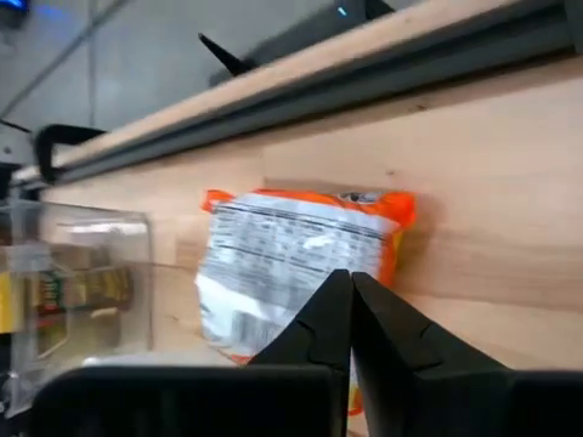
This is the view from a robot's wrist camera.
<question>depth of point [130, 79]
Use a full sentence.</question>
<answer>In this image, the depth of point [130, 79] is roughly 2550 mm.</answer>
<question>depth of point [32, 109]
Use a full sentence.</question>
<answer>In this image, the depth of point [32, 109] is roughly 4122 mm.</answer>
<question>depth of point [124, 46]
Use a full sentence.</question>
<answer>In this image, the depth of point [124, 46] is roughly 2615 mm.</answer>
<question>depth of point [300, 305]
Use a full sentence.</question>
<answer>In this image, the depth of point [300, 305] is roughly 182 mm.</answer>
<question>depth of point [171, 290]
Use a full sentence.</question>
<answer>In this image, the depth of point [171, 290] is roughly 356 mm.</answer>
<question>depth of point [469, 56]
Use a full sentence.</question>
<answer>In this image, the depth of point [469, 56] is roughly 157 mm.</answer>
